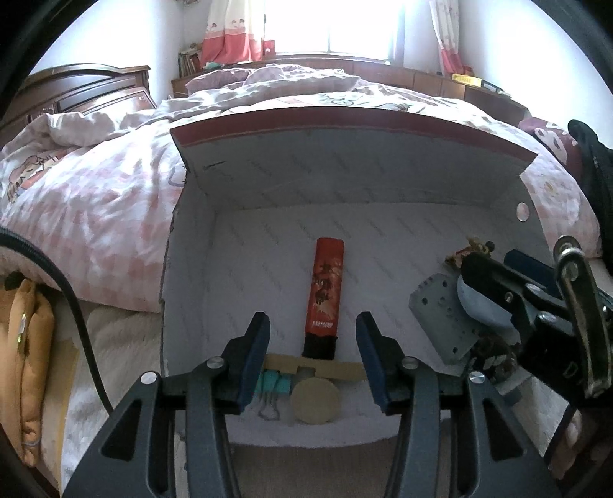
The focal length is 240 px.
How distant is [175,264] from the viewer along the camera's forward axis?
0.119m

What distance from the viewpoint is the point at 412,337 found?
14.6 centimetres

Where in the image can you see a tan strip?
(345, 371)

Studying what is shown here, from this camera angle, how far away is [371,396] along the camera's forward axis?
0.131 metres

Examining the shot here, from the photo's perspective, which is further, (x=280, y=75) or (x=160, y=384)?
(x=280, y=75)

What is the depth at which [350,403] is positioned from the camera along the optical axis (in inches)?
5.04

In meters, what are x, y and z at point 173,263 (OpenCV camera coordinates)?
(-0.079, 0.004, 0.118)

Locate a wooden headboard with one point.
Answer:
(88, 91)

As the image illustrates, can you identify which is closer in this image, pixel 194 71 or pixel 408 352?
pixel 408 352

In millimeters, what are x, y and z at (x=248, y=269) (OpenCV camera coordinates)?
(-45, 9, 164)

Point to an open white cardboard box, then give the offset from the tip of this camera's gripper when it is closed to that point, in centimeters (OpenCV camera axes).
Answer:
(267, 184), offset (-3.1, -8.7, 2.9)

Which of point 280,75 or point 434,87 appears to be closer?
point 280,75

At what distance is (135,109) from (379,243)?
170.3 centimetres

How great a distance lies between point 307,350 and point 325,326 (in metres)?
0.018

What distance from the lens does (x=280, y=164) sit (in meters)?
0.143

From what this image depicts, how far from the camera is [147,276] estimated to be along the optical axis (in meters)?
0.157

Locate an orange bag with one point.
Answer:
(27, 344)

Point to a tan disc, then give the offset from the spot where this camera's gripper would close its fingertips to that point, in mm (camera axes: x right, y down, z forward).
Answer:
(314, 400), offset (2, 51, -9)

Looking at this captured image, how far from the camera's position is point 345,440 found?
0.373ft

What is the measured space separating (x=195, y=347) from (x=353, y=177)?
15.8cm

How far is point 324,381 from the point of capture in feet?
0.415

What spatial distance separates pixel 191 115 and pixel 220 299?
37.0 cm
